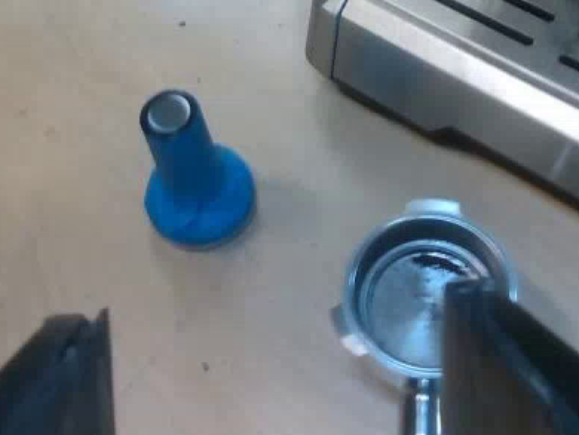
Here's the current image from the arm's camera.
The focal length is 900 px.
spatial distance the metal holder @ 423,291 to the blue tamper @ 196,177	10.6cm
